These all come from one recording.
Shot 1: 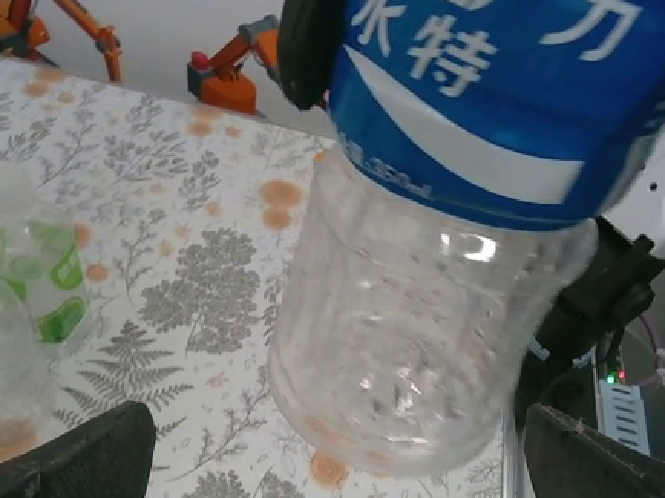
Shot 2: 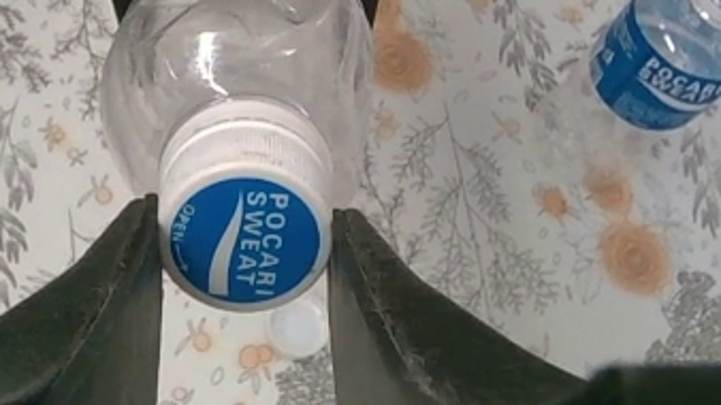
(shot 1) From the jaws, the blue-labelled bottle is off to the right as seen in the photo.
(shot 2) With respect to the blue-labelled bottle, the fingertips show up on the left side of the frame.
